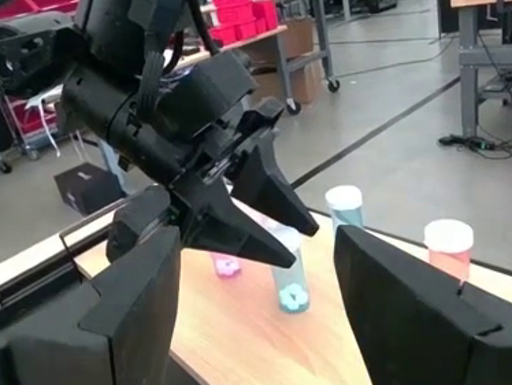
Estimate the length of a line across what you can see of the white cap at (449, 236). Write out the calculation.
True size ~ 2.6 cm
Opposite edges: (425, 236), (472, 236)
Apparent size = 472 - 425 = 47 px
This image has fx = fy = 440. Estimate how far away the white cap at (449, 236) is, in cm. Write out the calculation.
Depth = focal length * true size / apparent size = 440 * 2.6 / 47 = 24.3 cm
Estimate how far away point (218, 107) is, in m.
0.27
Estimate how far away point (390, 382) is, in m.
0.08
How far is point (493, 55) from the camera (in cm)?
240.1
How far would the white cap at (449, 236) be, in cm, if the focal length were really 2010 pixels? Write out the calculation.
Depth = focal length * true size / apparent size = 2010 * 2.6 / 47 = 111.2 cm
